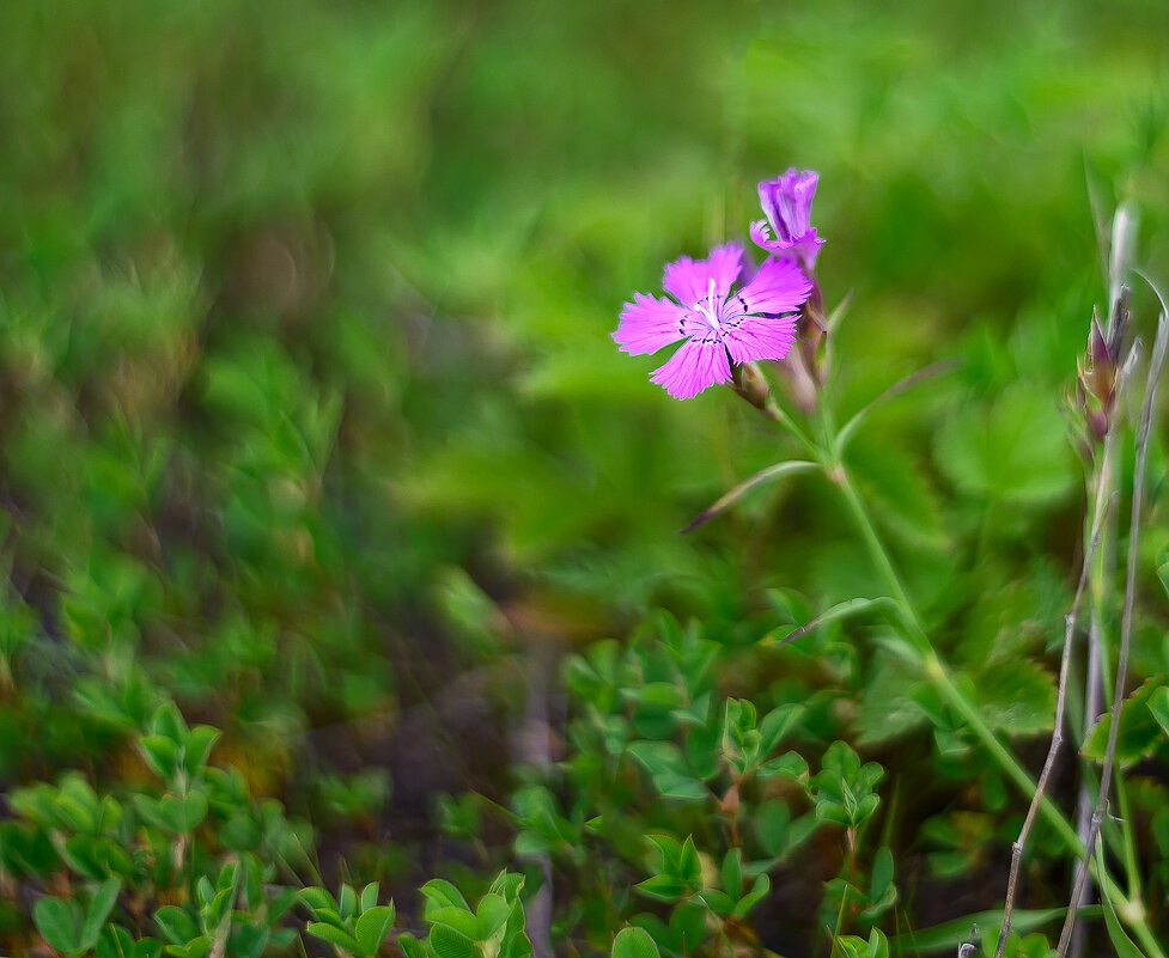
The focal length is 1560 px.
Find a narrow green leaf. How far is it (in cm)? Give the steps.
Location: (829, 617)
Opposite edges: (760, 641), (892, 599)
Span in pixels = sqrt((892 - 760)^2 + (641 - 599)^2) = 139 px
Real span ≈ 1.8 cm
Depth = focal length * real span / span in pixels = 1560 * 1.8 / 139 = 20.2 cm
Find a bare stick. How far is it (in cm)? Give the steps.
Location: (1122, 628)
Opposite edges: (1065, 953), (1166, 312)
Span in pixels = sqrt((1166 - 1065)^2 + (953 - 312)^2) = 649 px
Real span ≈ 8.6 cm
Depth = focal length * real span / span in pixels = 1560 * 8.6 / 649 = 20.7 cm
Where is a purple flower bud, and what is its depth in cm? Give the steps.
Location: (789, 217)
Opposite edges: (787, 171), (805, 269)
Span in pixels = sqrt((805 - 787)^2 + (269 - 171)^2) = 100 px
Real span ≈ 1.4 cm
Depth = focal length * real span / span in pixels = 1560 * 1.4 / 100 = 21.8 cm
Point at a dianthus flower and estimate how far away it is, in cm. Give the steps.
Location: (716, 318)
Opposite edges: (622, 349), (809, 285)
Span in pixels = sqrt((809 - 622)^2 + (349 - 285)^2) = 198 px
Real span ≈ 2.7 cm
Depth = focal length * real span / span in pixels = 1560 * 2.7 / 198 = 21.3 cm
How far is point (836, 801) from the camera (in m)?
0.211
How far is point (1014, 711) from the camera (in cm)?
22.4
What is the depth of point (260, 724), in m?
0.267
